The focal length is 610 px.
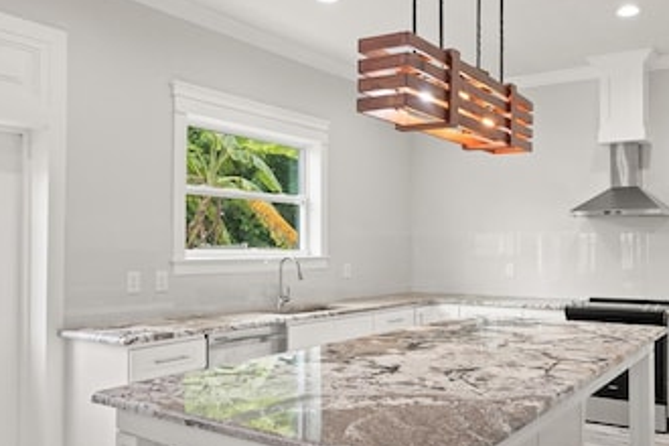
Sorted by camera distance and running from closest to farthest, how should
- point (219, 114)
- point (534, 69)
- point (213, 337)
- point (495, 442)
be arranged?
point (495, 442)
point (213, 337)
point (219, 114)
point (534, 69)

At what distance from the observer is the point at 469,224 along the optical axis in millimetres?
5608

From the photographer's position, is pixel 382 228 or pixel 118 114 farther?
pixel 382 228

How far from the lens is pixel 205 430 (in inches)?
63.5

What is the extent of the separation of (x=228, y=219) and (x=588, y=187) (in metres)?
2.93

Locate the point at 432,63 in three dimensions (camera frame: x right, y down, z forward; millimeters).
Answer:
(328, -514, 1985)

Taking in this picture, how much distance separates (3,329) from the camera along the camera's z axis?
136 inches

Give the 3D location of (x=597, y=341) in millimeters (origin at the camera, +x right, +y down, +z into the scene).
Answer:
(1159, 524, 2514)

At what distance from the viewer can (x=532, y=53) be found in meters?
4.66

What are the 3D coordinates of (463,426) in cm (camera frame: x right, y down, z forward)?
(31, 49, 141)

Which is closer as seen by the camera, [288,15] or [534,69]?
[288,15]

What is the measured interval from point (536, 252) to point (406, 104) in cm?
366

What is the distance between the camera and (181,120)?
4098 millimetres

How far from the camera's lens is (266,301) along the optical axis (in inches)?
179

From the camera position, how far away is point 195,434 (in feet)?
5.38

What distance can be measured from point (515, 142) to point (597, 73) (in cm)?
290

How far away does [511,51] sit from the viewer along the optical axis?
4.64 metres

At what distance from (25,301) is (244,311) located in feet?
4.30

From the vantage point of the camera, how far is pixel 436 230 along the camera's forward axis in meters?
5.83

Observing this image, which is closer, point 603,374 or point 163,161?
point 603,374

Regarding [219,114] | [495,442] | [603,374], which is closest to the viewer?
[495,442]

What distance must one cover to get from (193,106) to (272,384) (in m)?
2.65

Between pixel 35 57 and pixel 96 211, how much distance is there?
0.82 metres
